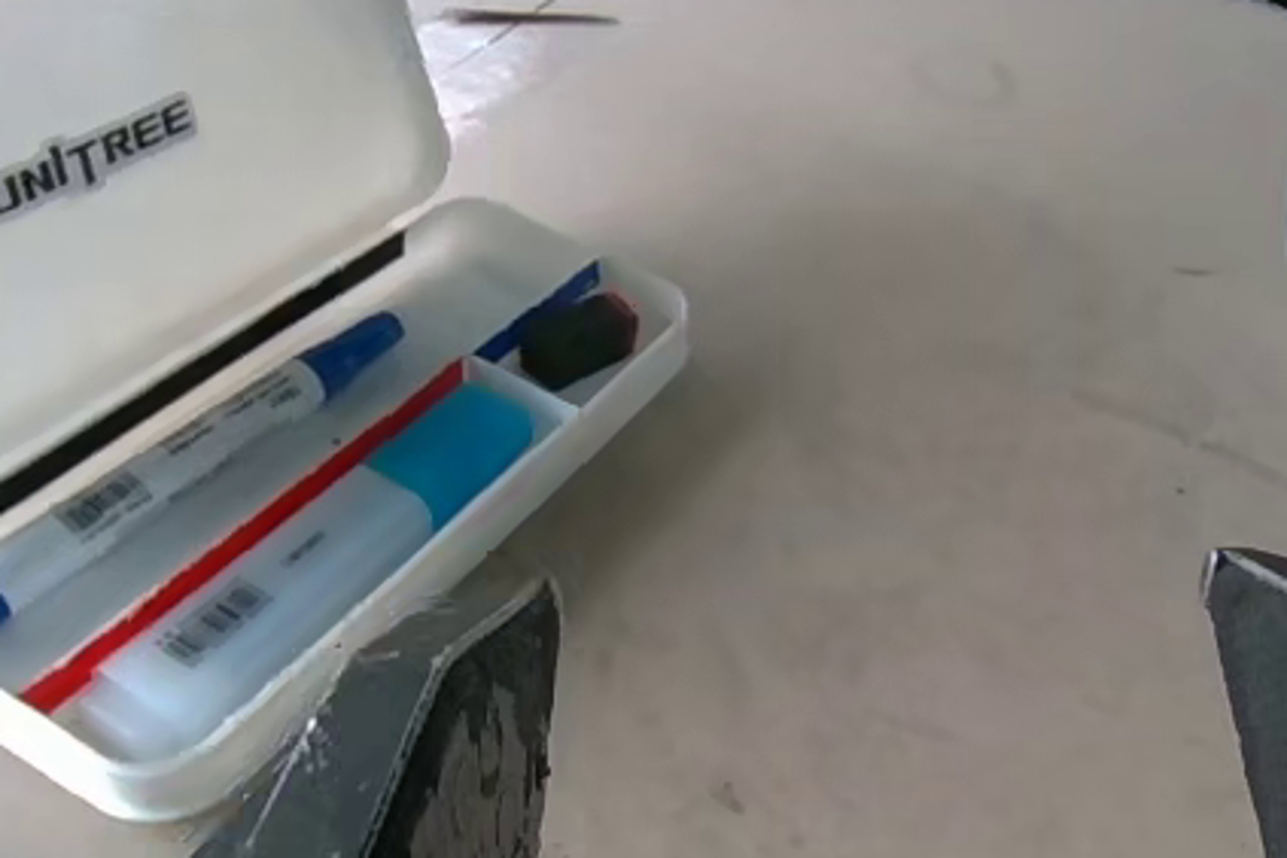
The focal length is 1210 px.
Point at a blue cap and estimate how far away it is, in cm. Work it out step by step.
Location: (342, 354)
Endpoints: (316, 376), (396, 320)
Size in the image = √((396 - 316)² + (376 - 320)²) = 98 px
Physical size ≈ 2.6 cm
Distance from the camera = focal length × physical size / size in the image = 1210 × 2.6 / 98 = 32.1 cm
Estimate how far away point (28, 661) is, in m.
0.230
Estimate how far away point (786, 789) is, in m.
0.247
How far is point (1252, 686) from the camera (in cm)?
9.6
